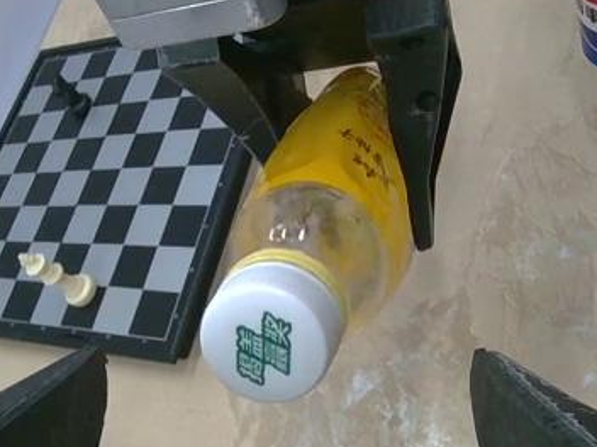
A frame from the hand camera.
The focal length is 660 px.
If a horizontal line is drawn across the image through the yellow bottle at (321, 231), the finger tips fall below it.
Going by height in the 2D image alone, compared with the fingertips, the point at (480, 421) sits lower.
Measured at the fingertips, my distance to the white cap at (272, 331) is 1.0 centimetres.
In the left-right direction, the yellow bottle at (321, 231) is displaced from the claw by 0.8 centimetres to the right.
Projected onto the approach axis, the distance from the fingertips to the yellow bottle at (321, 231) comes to 3.7 centimetres.
